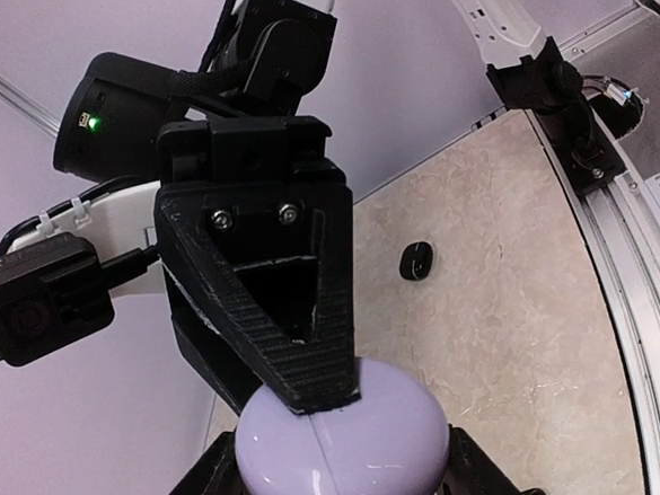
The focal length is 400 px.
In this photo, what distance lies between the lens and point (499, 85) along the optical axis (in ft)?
1.242

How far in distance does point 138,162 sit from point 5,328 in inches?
4.35

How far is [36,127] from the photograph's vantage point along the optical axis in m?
0.710

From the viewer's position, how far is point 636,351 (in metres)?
0.262

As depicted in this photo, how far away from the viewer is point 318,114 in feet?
2.288

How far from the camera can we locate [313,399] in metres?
0.083

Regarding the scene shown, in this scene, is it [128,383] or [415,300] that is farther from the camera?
[128,383]

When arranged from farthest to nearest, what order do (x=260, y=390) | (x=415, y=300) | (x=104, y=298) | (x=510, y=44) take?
(x=415, y=300), (x=510, y=44), (x=104, y=298), (x=260, y=390)

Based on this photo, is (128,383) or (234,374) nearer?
(234,374)

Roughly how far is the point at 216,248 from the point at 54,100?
88.6 cm

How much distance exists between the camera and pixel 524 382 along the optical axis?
1.092ft

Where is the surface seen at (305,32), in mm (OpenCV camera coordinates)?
(-14, -121, 202)

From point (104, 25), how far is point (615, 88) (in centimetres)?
82.7

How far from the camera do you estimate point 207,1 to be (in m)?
0.544

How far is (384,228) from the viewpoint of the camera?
63.9 centimetres

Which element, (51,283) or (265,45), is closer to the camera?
(51,283)

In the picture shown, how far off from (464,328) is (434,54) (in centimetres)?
43.7

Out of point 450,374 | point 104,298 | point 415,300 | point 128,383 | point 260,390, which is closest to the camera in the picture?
point 260,390

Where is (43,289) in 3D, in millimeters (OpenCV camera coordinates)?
(-96, 14, 109)

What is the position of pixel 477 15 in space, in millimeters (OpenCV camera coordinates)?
(140, -223, 319)

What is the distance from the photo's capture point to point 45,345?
11.5 cm

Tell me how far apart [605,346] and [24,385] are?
0.820 m

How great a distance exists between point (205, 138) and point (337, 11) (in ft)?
1.760
